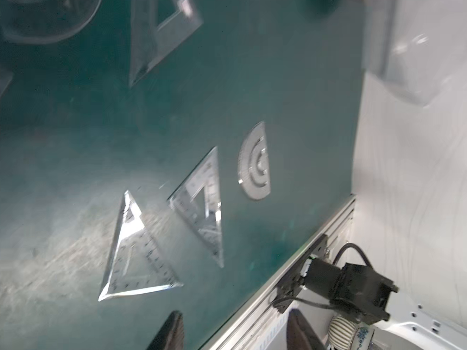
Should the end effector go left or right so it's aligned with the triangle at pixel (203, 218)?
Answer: left
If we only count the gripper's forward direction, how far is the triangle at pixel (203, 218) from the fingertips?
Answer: 5.9 inches
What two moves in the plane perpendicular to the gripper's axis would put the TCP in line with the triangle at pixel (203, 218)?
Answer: 1.2 inches to the left / 1.9 inches down
